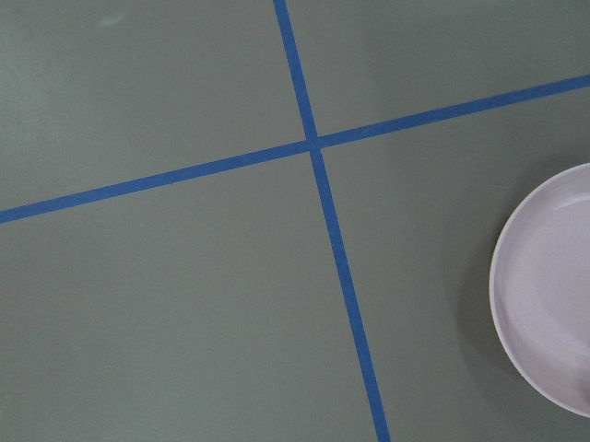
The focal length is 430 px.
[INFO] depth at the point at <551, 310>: 34.6 centimetres
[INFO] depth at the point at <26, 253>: 35.5 centimetres
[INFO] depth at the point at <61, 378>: 35.2 centimetres
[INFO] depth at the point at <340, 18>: 36.0 centimetres
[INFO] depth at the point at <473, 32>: 35.9 centimetres
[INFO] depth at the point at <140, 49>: 36.0 centimetres
